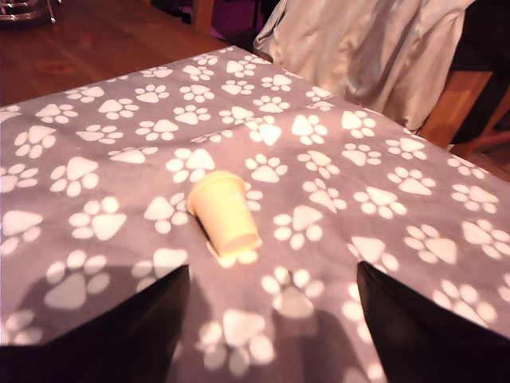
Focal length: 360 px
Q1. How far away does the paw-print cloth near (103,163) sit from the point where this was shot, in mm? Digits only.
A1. 244

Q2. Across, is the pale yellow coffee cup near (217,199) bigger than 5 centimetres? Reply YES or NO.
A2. NO

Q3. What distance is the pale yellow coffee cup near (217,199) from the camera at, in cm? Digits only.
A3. 20

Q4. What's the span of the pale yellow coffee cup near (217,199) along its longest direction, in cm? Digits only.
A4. 5

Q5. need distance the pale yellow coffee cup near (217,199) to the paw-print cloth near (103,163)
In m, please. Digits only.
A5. 0.10

